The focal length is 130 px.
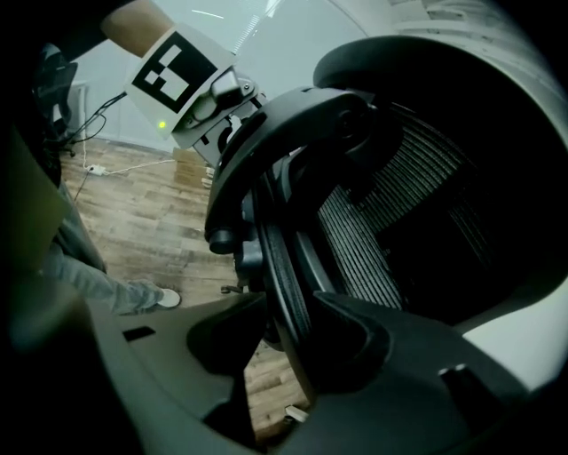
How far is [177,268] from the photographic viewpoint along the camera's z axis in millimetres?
739

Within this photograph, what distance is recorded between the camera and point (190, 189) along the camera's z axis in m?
1.145

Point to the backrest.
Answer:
(400, 204)

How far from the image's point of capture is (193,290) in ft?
2.396

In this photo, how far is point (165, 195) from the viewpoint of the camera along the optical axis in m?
0.955

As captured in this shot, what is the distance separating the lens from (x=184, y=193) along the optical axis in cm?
108.2

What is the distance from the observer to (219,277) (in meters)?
0.877

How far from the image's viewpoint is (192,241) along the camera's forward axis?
0.905 metres
